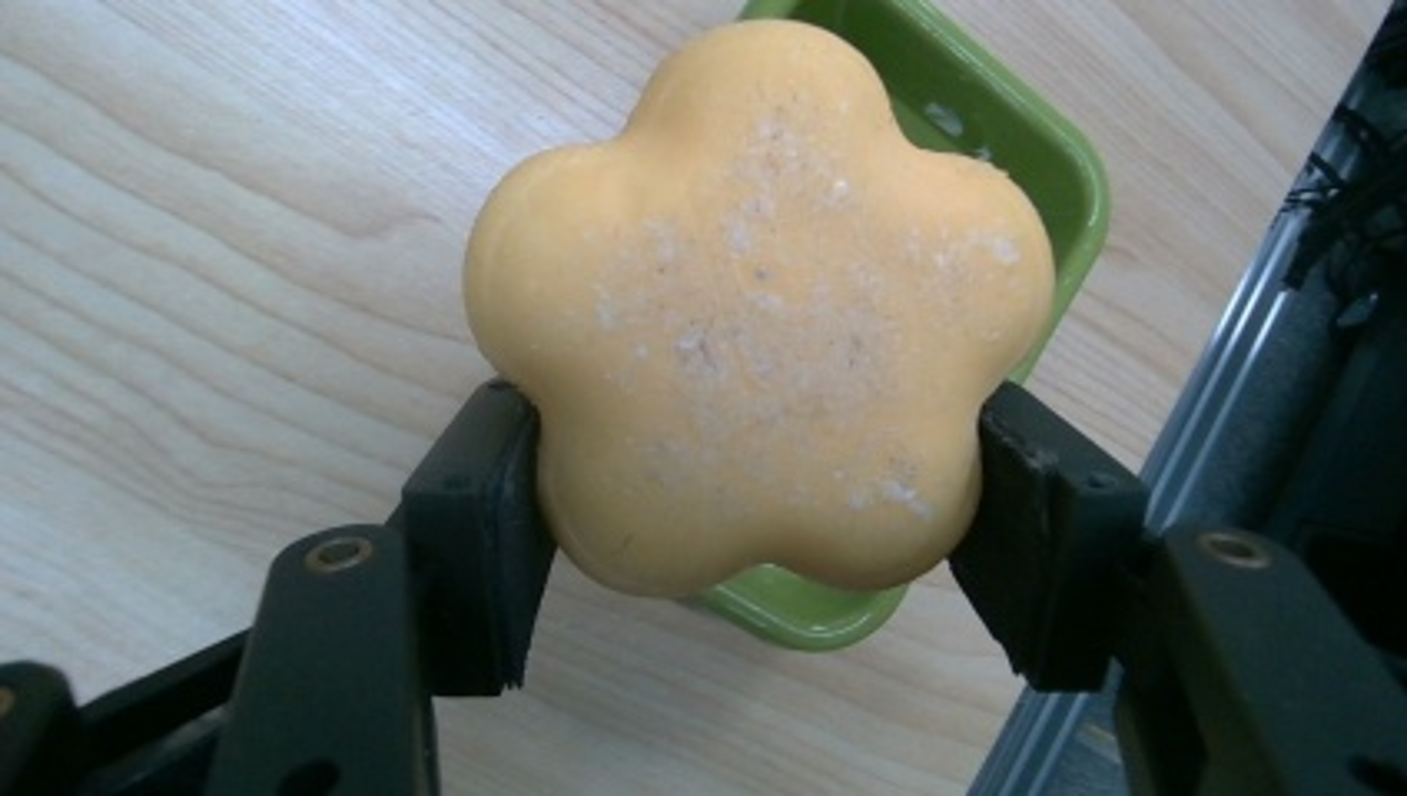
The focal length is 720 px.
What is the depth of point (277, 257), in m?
0.156
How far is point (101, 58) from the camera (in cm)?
14.8
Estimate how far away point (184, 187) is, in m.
0.152
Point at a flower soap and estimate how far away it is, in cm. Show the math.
Pixel: (764, 306)
Edge pixels: (542, 499), (996, 170)
Span in the image = sqrt((996 - 542)**2 + (499 - 170)**2) = 561 px
Physical span ~ 5.9 cm
Distance = focal length * physical span / span in the image = 720 * 5.9 / 561 = 7.6 cm
